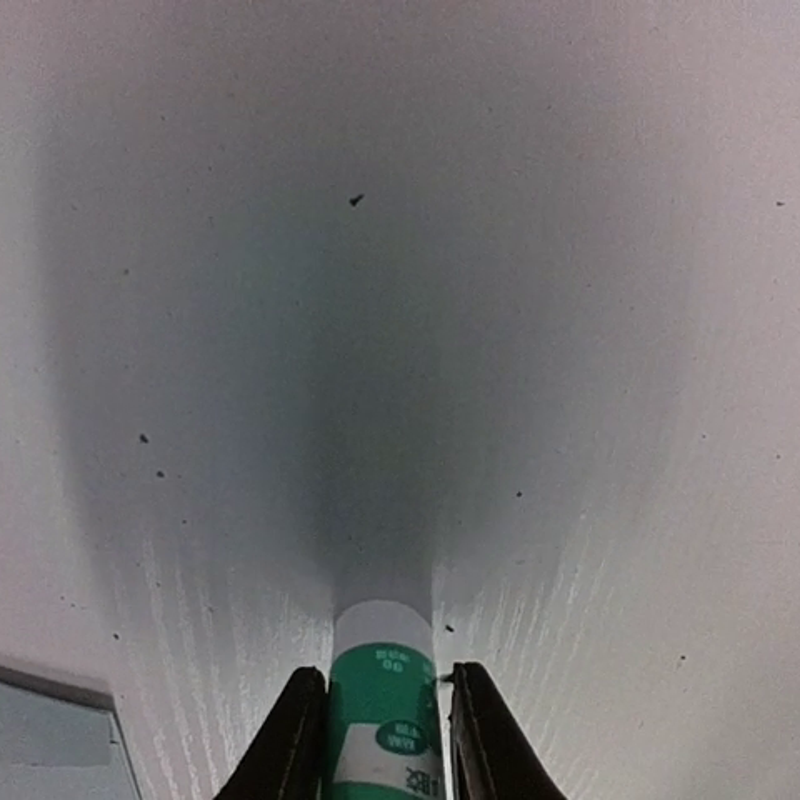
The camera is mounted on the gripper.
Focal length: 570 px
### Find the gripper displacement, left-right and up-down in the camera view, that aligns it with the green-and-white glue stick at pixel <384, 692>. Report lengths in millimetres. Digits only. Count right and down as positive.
-1, -9

